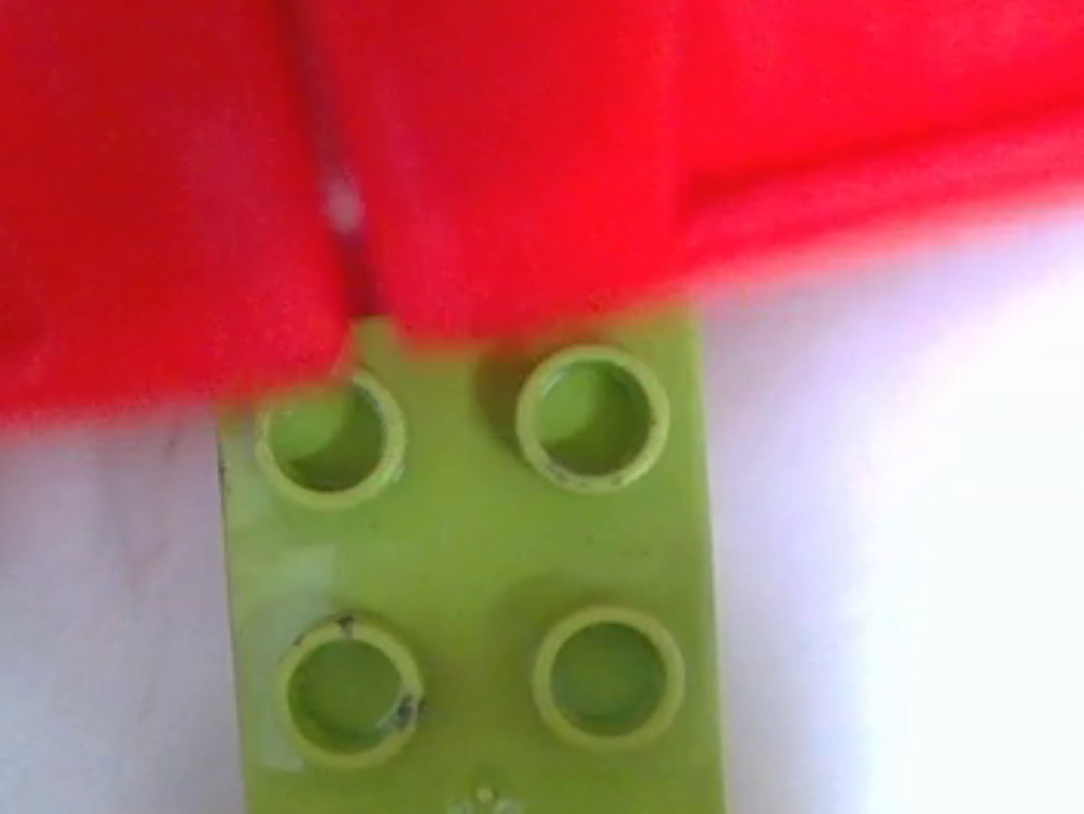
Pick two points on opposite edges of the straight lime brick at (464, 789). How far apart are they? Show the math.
Physical size ≈ 3.1 cm
Endpoints: (248, 802), (720, 774)
Size in the image = √((720 - 248)² + (802 - 774)²) = 473 px
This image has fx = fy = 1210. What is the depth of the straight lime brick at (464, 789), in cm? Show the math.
Distance from the camera = focal length · physical size / size in the image = 1210 · 3.1 / 473 = 7.9 cm
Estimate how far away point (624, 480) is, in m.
0.07
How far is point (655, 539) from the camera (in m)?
0.08
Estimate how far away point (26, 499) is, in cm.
9.6
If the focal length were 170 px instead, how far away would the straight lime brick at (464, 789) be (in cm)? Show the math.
Distance from the camera = focal length · physical size / size in the image = 170 · 3.1 / 473 = 1.1 cm
